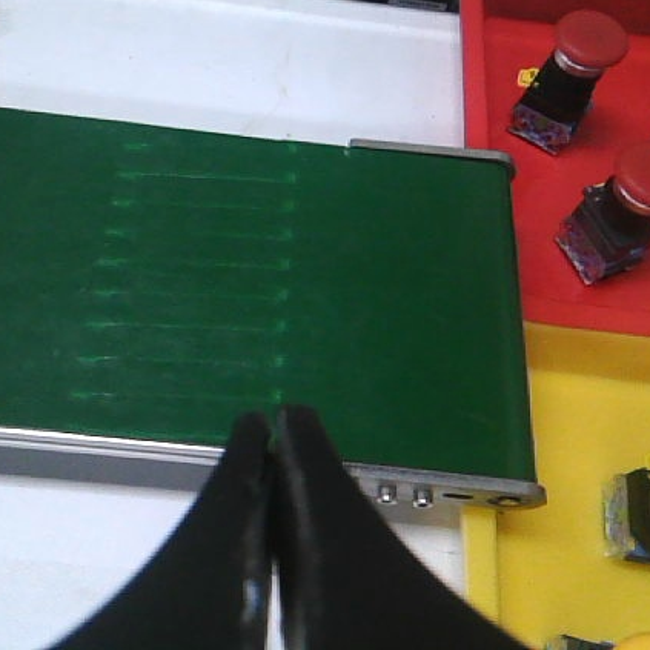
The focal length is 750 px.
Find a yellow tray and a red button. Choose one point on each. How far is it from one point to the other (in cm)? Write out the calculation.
Yellow tray: at (623, 403), depth ≈ 37.2 cm
Red button: at (592, 39), depth ≈ 38.5 cm
Gap across the image ≈ 18.2 cm
Depth gap = 38.5 - 37.2 = 1.3 cm
Distance = sqrt(gap across the image^2 + depth gap^2) = sqrt(18.2^2 + 1.3^2) = 18.2 cm
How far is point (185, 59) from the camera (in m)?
0.466
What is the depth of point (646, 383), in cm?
37.6
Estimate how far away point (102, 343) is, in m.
0.299
